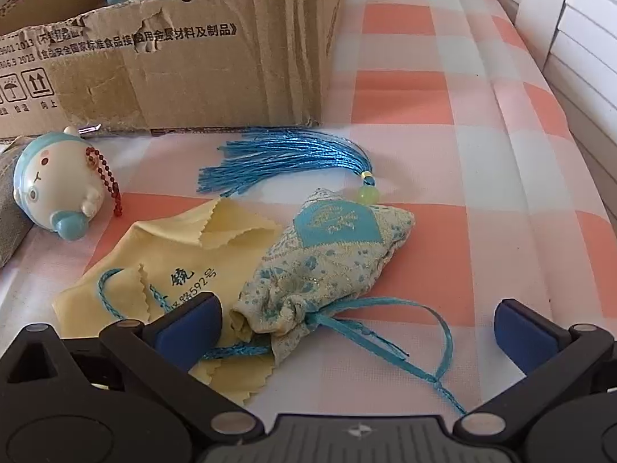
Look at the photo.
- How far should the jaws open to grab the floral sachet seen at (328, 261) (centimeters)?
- about 3.4 cm
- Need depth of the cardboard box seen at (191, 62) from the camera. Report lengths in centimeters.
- about 18.2 cm
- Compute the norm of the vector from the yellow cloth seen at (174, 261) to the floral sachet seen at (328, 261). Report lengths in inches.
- about 2.6 in
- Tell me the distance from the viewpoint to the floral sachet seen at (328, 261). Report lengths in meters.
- about 0.146 m
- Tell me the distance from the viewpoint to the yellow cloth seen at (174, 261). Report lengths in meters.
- about 0.160 m
